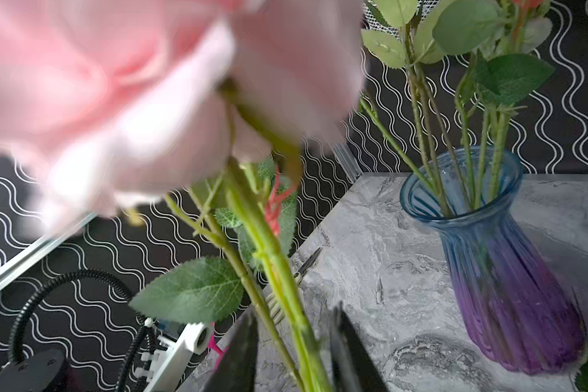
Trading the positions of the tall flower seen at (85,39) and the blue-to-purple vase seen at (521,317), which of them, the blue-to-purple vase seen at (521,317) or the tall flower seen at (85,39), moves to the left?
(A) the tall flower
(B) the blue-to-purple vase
(B) the blue-to-purple vase
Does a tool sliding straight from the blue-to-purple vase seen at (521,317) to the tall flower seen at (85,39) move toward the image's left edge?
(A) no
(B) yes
(B) yes
